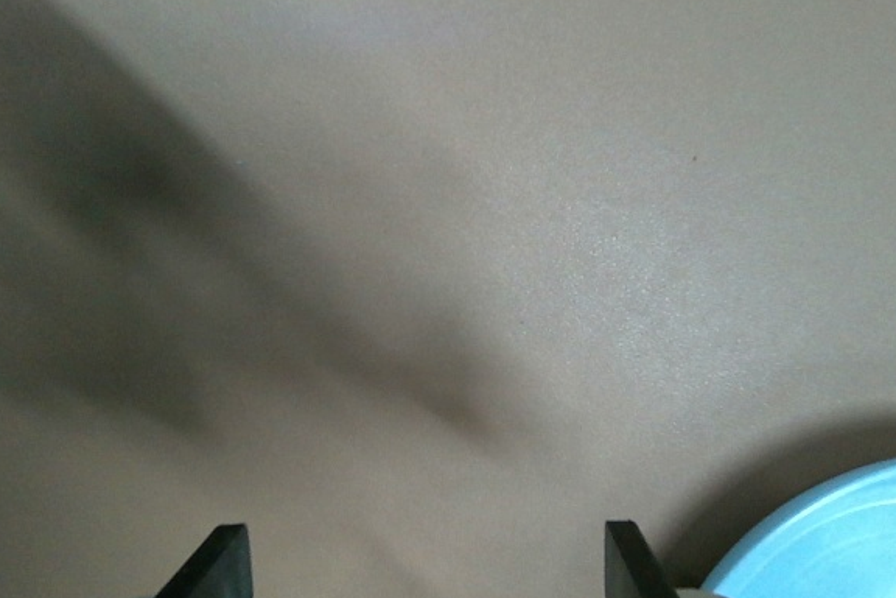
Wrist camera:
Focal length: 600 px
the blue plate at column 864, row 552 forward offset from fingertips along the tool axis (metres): 0.043
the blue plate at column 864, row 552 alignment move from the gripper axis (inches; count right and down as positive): [6.0, 1.2]
